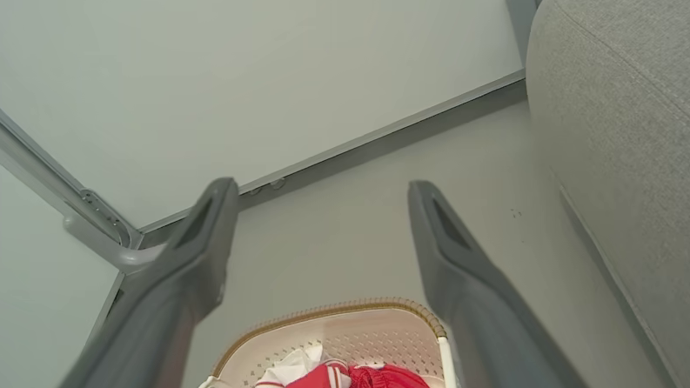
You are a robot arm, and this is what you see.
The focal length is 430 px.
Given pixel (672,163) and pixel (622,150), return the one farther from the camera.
Pixel (622,150)
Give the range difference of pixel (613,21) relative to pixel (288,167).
Around -0.566 m
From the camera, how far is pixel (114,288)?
Around 0.884 m
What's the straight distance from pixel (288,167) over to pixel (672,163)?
Around 0.718 m
